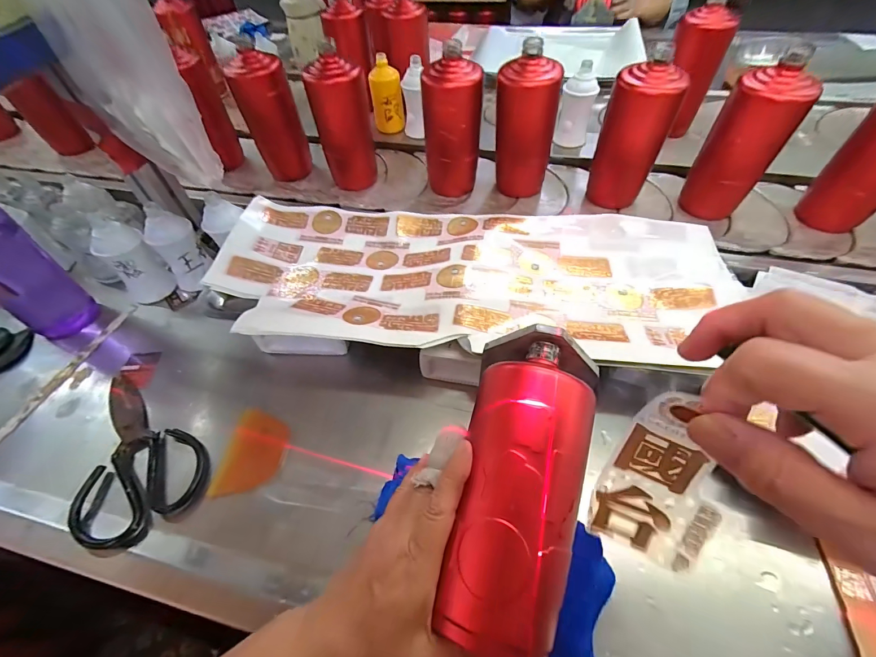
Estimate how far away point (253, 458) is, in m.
0.379
